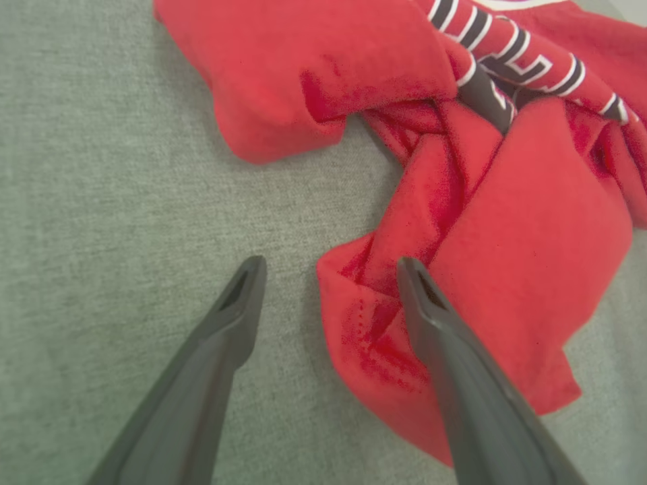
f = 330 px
Input: Say the depth of the spot at pixel [112, 101]. Use a full sentence.
Output: The spot at pixel [112, 101] is at a depth of 10.8 cm.
Input: I'd like to know which is nearer the camera: the garment located at [528, 221] or the spot at pixel [55, 348]. Use a full sentence.
Output: Looking at the garment located at [528, 221] and the spot at pixel [55, 348], what sits nearer the lens is the spot at pixel [55, 348].
Input: Please determine how far apart the garment located at [528, 221] and the spot at pixel [16, 356] are. Use a full sentence.
Output: The real-world distance between the garment located at [528, 221] and the spot at pixel [16, 356] is approximately 15.3 cm.
Input: What distance separates the spot at pixel [112, 101] from the spot at pixel [46, 71]? Use a full sentence.
Output: Going straight from the spot at pixel [112, 101] to the spot at pixel [46, 71] covers 2.3 cm.
Input: Quick one: depth of the spot at pixel [46, 71]? Use a full sentence.
Output: In camera coordinates, the spot at pixel [46, 71] has a depth of 10.4 cm.
Input: Compare the depth of the spot at pixel [112, 426] and the spot at pixel [393, 85]. Which is farther? Use a full sentence.
Output: Of the spot at pixel [112, 426] and the spot at pixel [393, 85], the more distant from the viewpoint is the spot at pixel [393, 85].
Input: Estimate how far from the lens the spot at pixel [148, 250] is. Use a full sentence.
Output: The distance between the lens and the spot at pixel [148, 250] is 9.6 cm.
